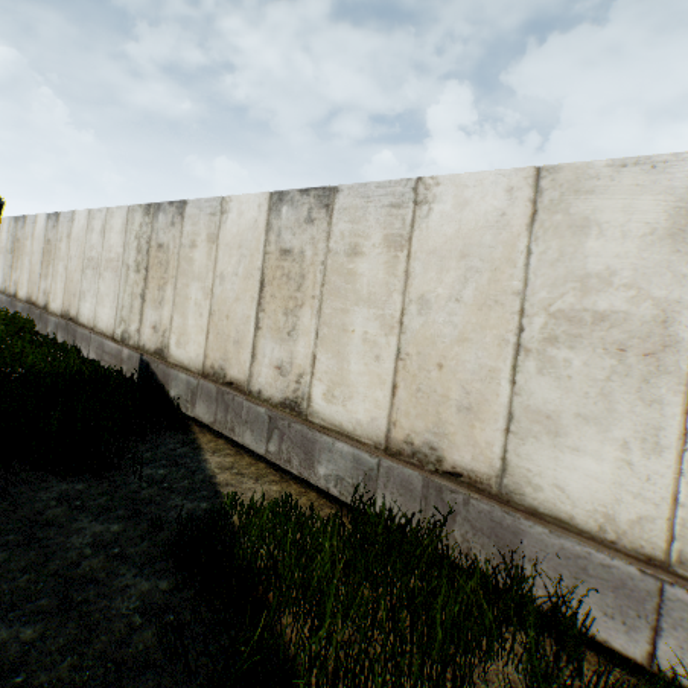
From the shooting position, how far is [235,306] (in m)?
7.25

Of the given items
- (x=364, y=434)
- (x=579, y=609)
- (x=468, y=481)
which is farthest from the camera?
(x=364, y=434)

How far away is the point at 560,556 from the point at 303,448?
2.94m

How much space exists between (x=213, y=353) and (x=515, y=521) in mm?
4852

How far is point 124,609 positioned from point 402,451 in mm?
2877

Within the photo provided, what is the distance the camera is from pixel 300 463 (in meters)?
6.24

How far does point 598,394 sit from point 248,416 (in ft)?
14.5

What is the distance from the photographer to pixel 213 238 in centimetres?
766

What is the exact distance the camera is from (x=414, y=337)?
5.18m

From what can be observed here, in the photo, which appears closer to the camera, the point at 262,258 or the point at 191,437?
the point at 262,258

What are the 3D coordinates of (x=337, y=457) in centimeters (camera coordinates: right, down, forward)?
(-11, 129, 584)

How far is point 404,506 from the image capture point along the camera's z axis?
206 inches

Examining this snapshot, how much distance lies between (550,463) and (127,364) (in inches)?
318

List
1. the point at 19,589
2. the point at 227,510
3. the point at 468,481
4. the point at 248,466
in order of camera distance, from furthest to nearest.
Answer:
the point at 248,466
the point at 227,510
the point at 468,481
the point at 19,589

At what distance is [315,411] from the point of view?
20.1 ft

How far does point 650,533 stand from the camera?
3925mm

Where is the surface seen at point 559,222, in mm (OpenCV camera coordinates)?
(1784, -1033, 4237)

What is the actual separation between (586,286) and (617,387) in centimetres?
80

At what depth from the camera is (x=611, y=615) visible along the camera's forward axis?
4.07m

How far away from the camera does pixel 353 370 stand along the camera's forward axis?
18.8ft

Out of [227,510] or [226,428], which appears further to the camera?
[226,428]

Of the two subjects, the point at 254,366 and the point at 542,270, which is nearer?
the point at 542,270

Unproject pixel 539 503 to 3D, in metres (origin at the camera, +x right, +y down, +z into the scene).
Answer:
(1.58, 1.28, 4.42)
